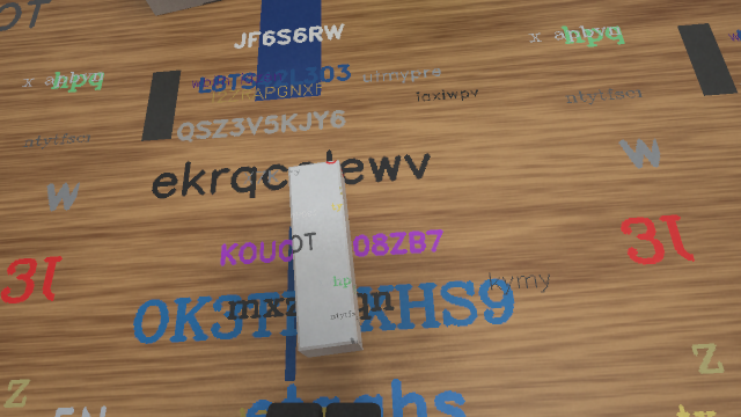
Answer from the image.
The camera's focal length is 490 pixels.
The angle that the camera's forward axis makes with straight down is 24 degrees.
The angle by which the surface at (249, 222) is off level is 0 degrees.
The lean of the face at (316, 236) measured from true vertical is 90 degrees.
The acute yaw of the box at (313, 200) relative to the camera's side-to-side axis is 83 degrees.
